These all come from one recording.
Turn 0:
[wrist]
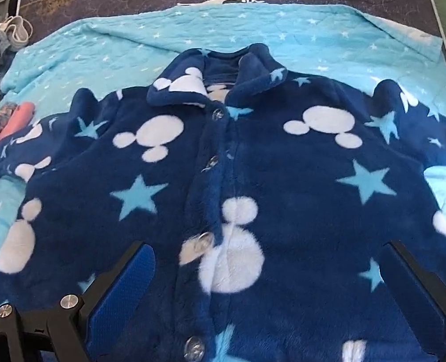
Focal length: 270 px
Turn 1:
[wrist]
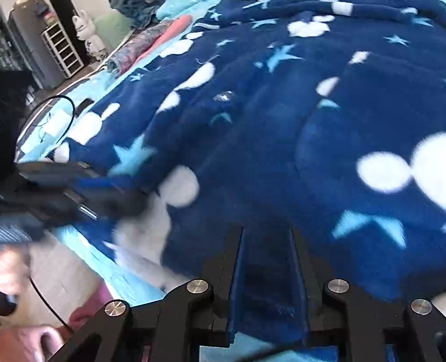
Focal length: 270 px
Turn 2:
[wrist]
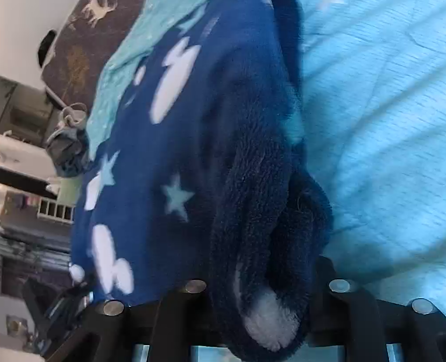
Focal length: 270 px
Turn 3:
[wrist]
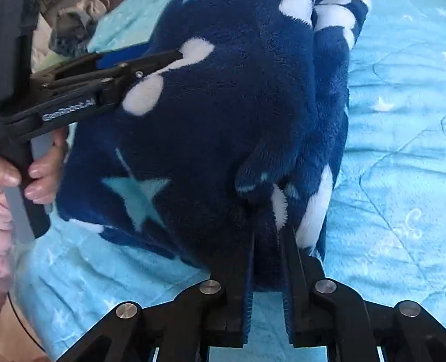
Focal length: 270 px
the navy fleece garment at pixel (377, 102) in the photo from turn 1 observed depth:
153 mm
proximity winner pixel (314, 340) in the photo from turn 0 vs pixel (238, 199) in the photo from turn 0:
pixel (314, 340) in the photo from turn 0
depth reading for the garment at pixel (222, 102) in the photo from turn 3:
121 mm
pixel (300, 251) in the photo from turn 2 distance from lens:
81 mm
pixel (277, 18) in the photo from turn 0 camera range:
695 mm
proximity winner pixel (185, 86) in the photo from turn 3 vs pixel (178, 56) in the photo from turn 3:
pixel (185, 86) in the photo from turn 3
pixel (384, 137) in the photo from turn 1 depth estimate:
135 mm
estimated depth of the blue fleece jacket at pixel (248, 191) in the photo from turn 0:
235 mm
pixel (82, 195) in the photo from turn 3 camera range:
148 mm
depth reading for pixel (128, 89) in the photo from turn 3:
136 mm
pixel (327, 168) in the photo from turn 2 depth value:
128 mm
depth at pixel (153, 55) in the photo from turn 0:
698 mm
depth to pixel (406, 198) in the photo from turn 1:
110 mm
